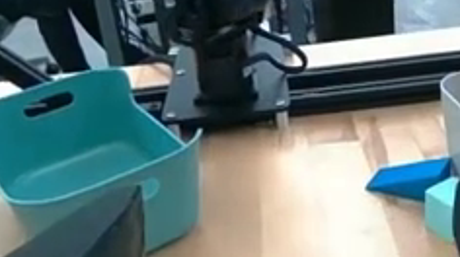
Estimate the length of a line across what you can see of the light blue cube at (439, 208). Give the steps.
True span ~ 3.7 cm
Endpoints: (438, 233), (442, 181)
Span in pixels = sqrt((442 - 438)**2 + (233 - 181)**2) = 52 px
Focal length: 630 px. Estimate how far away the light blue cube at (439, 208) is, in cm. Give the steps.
Distance from the camera = focal length * true span / span in pixels = 630 * 3.7 / 52 = 44.8 cm
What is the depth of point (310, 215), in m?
0.48
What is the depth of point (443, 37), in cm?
74.2
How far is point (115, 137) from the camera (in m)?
0.60
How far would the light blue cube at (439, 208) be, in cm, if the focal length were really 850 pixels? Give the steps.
Distance from the camera = focal length * true span / span in pixels = 850 * 3.7 / 52 = 60.5 cm
